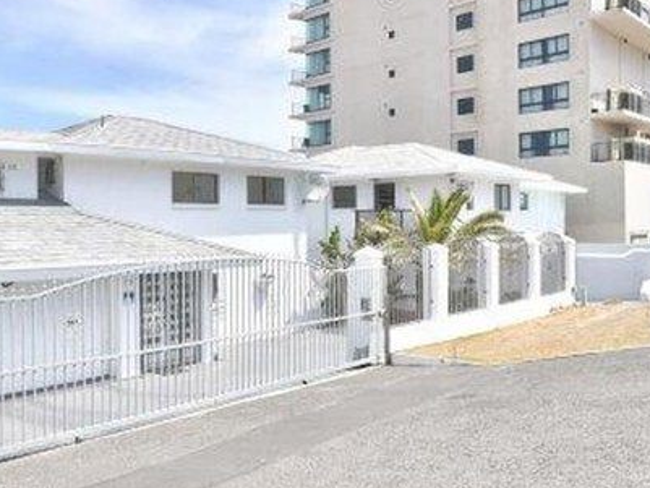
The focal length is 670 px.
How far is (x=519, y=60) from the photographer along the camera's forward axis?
4028 cm

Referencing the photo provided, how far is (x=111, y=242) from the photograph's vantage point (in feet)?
49.8

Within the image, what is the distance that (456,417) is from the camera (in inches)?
412

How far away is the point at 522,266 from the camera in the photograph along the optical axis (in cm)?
2314

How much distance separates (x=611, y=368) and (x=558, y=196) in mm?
25339

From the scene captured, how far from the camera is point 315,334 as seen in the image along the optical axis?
1433 cm

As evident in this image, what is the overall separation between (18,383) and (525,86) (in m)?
34.3

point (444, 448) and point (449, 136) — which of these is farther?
point (449, 136)

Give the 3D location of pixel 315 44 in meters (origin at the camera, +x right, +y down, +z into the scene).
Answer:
(-0.91, -14.80, 50.32)

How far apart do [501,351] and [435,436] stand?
7901mm

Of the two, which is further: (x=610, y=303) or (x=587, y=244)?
(x=587, y=244)

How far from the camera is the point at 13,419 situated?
10023mm

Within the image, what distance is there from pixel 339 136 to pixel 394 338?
32500mm

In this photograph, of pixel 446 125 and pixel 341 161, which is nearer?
pixel 341 161

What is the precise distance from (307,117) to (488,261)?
32.2 metres

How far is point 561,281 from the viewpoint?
25630 millimetres

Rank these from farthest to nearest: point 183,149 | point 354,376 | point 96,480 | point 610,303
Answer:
point 610,303
point 183,149
point 354,376
point 96,480

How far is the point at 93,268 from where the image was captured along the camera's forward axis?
13.8 meters

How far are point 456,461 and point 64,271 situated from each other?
8.66 metres

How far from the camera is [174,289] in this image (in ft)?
53.1

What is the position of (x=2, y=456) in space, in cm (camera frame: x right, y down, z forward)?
(-435, 289, 854)

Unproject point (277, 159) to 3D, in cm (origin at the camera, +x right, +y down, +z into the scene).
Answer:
(-155, -267, 2134)

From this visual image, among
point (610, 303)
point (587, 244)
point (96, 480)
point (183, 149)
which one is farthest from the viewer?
point (587, 244)
